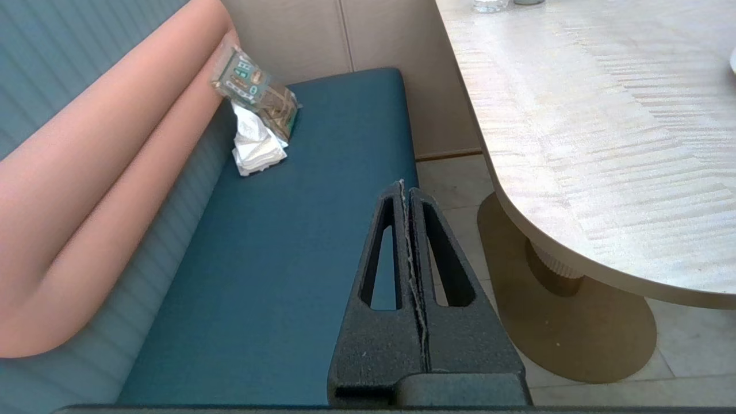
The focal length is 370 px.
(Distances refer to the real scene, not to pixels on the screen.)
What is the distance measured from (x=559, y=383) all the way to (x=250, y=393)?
76.0cm

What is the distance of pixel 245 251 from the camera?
2.714 feet

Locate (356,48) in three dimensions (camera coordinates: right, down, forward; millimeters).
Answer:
(-46, -605, 1411)

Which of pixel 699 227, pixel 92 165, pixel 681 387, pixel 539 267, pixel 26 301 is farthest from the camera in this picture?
pixel 539 267

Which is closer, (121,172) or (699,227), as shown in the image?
(699,227)

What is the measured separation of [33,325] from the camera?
0.498 metres

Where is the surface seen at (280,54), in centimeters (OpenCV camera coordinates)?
(-33.4, -58.8, 142.2)

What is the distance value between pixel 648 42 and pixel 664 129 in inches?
9.36

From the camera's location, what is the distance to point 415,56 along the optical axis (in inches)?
56.10

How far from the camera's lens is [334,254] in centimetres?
77.5

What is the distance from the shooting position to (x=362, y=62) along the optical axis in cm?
144.7

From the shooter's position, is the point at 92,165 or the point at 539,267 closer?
the point at 92,165

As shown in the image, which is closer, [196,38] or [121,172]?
[121,172]

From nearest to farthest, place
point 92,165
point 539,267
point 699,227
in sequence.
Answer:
point 699,227 < point 92,165 < point 539,267

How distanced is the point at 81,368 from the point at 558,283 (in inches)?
43.80

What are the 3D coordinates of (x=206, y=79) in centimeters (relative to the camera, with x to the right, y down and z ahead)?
(-41.7, -33.2, 95.5)

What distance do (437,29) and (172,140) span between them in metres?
1.007

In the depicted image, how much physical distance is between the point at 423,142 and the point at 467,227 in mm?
504

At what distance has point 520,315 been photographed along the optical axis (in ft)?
3.484

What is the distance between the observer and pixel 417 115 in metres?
1.599

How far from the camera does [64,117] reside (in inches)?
23.11

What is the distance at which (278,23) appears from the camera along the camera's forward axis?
4.407 feet

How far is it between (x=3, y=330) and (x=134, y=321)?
0.827 ft
